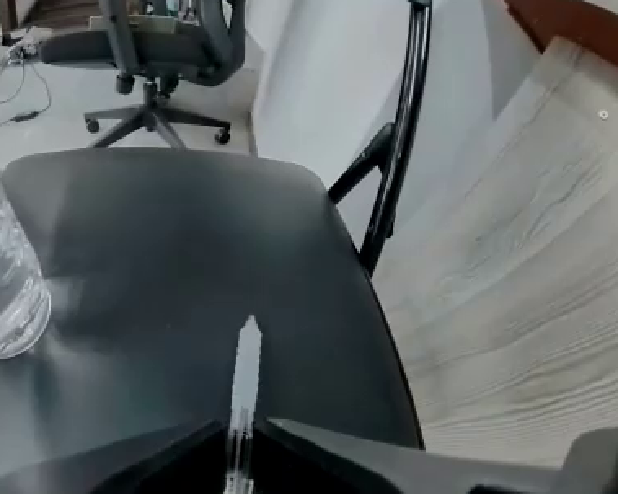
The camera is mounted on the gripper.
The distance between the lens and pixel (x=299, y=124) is 0.672 metres.
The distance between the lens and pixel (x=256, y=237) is 0.201 metres.
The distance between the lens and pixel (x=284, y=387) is 0.126 metres.
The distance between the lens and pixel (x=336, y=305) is 0.187 metres.
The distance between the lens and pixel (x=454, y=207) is 0.330 metres.
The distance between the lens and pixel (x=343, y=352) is 0.161 metres.
